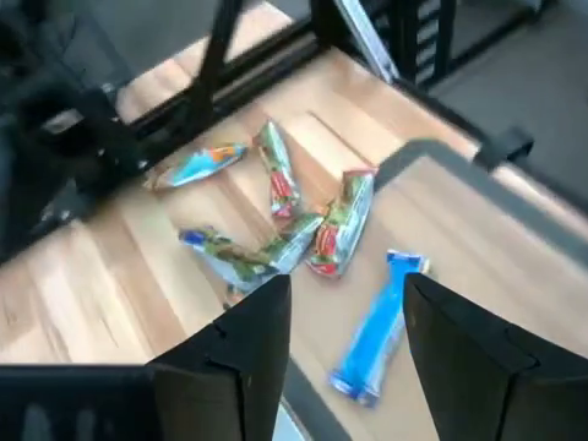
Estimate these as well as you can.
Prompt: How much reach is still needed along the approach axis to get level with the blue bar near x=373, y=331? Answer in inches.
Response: 7.5 in.

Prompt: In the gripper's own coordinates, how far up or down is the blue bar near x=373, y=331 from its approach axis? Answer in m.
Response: 0.145 m down.

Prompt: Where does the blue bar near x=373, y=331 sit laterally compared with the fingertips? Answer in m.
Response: 0.039 m right.

